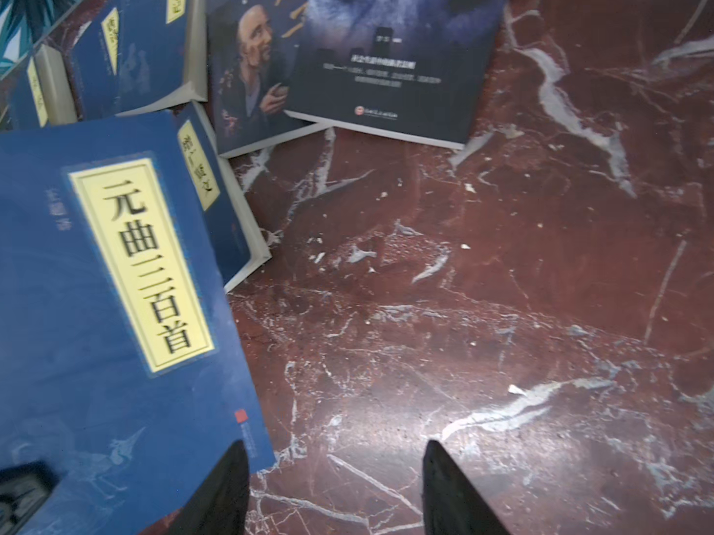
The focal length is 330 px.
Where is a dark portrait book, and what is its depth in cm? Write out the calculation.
Pixel: (397, 41)
Opposite edges: (302, 30), (486, 66)
Apparent span = √((486 - 302)² + (66 - 30)²) = 187 px
Actual span ≈ 14.5 cm
Distance = focal length × actual span / apparent span = 330 × 14.5 / 187 = 25.6 cm
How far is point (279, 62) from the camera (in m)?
0.297
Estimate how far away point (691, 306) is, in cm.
19.2
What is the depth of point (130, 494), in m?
0.168
